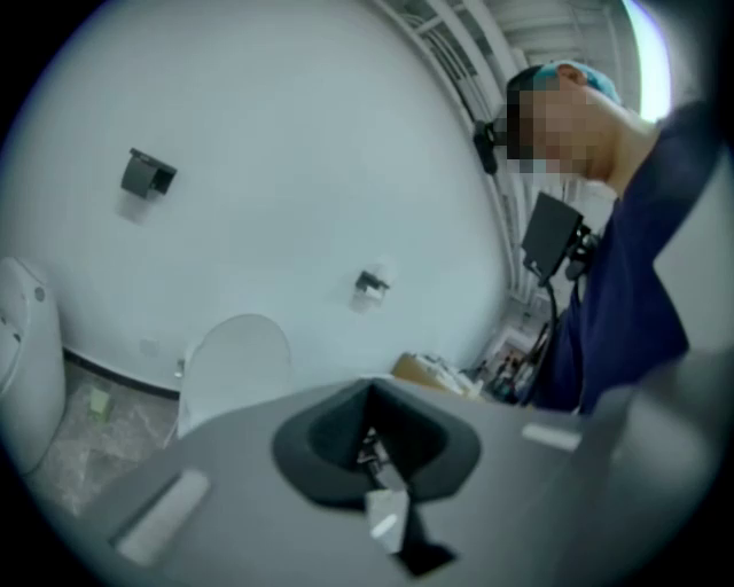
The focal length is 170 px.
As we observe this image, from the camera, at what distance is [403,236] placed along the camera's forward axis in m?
1.01

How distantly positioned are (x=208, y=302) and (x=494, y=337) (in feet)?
18.10

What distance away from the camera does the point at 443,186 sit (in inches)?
40.49

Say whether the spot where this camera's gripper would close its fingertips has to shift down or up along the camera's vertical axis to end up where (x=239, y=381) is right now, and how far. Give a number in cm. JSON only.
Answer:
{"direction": "down", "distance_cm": 22.5}

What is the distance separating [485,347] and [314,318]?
15.826 feet

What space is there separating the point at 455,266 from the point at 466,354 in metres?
2.35

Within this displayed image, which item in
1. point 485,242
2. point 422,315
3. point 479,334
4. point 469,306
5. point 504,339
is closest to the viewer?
point 422,315

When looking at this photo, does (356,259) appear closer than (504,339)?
Yes

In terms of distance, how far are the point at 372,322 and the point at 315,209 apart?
2.509 ft

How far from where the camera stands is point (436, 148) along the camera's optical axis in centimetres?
87.1

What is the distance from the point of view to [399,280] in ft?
3.73

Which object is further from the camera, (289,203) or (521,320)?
(521,320)

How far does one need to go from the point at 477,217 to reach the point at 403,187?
1023 mm

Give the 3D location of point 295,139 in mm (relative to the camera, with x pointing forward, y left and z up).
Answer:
(513, 283, 607)

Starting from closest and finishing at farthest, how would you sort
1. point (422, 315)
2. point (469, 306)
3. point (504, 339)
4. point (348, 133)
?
point (348, 133) → point (422, 315) → point (469, 306) → point (504, 339)

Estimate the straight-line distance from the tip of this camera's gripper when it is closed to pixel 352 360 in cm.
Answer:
115.5

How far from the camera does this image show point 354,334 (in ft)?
3.60

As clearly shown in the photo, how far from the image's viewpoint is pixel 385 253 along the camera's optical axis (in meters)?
0.99

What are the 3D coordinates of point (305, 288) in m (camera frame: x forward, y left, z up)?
(0.796, 0.296, 0.028)

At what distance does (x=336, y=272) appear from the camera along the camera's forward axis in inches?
33.72

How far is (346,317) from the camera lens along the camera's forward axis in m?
1.01

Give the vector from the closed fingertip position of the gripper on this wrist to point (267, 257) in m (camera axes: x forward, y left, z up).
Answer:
(0.539, 0.420, 0.205)

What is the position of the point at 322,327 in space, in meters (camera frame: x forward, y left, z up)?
(0.937, 0.251, -0.185)

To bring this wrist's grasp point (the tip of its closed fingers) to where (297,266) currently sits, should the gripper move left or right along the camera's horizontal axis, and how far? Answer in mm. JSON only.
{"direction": "left", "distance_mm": 322}

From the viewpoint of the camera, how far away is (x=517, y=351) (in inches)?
157.91

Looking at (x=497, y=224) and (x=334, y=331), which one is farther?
(x=497, y=224)

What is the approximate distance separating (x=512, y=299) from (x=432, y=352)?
359.3 centimetres
